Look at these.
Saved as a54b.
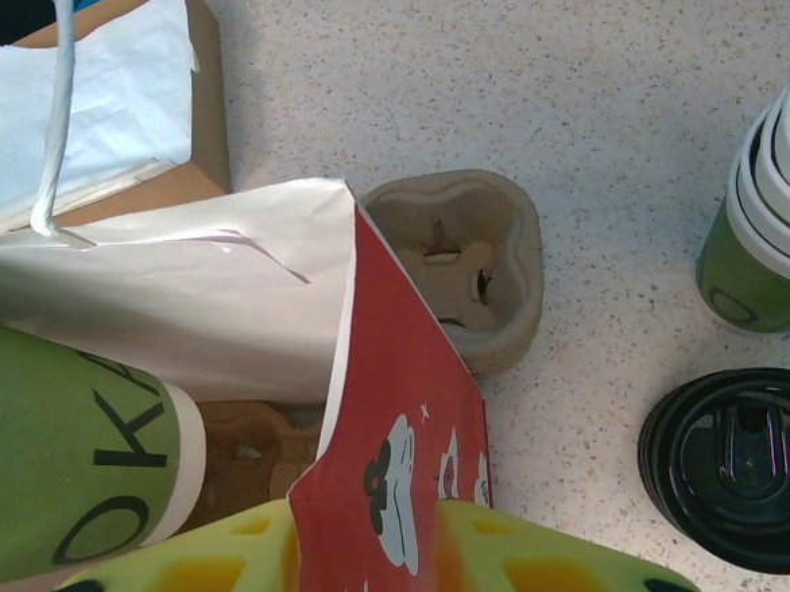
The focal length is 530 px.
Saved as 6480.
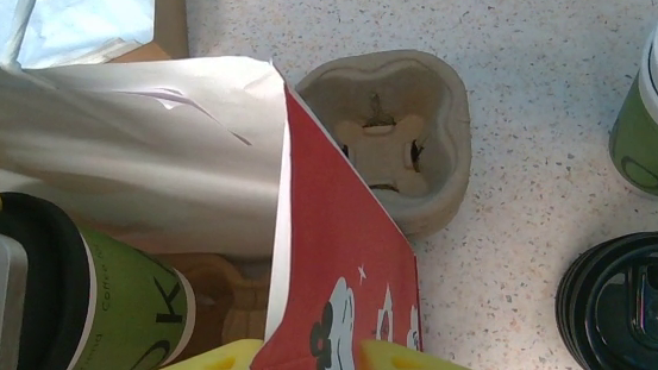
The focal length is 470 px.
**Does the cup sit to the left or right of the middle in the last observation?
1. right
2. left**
1

